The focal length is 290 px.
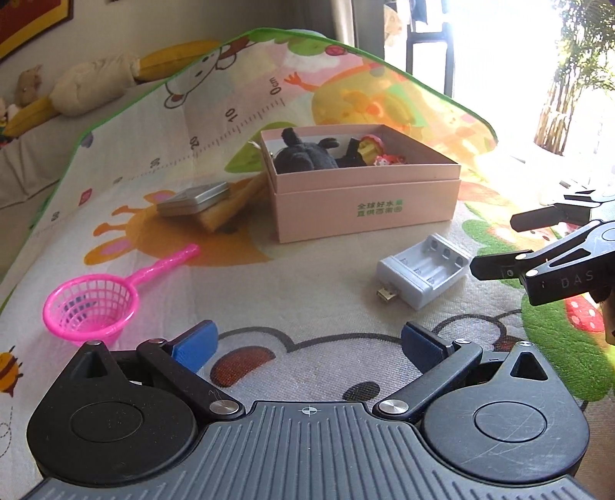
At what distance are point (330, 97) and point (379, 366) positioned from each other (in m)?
0.482

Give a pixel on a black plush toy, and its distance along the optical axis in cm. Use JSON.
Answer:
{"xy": [304, 156], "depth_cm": 25.2}

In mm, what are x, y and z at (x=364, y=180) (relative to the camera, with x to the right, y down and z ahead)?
(51, -66, 252)

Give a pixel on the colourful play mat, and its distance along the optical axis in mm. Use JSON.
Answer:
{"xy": [308, 308], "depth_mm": 207}

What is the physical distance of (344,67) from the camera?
0.483m

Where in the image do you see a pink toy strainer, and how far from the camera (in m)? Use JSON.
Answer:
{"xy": [92, 308], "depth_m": 0.191}

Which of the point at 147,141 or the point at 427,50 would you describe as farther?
the point at 427,50

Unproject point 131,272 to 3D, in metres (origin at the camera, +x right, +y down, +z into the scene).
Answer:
(-0.170, 0.018, 0.241)

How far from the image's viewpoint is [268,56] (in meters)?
0.514

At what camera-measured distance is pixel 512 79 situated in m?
1.582

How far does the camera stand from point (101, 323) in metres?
0.185

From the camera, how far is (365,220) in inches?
10.87

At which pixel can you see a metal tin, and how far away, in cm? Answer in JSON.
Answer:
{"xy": [194, 198], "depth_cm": 27.7}

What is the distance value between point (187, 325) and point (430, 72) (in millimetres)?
3335

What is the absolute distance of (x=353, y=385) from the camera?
0.509ft

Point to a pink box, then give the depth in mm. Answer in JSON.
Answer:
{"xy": [365, 208], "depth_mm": 267}

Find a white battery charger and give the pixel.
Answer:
(423, 269)

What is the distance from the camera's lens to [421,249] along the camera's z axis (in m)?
0.245

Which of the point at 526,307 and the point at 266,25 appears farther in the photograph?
the point at 266,25

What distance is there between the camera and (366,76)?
479 millimetres

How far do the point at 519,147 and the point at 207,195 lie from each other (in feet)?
8.320

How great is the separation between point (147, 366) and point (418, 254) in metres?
0.225

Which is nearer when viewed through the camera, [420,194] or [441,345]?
[441,345]
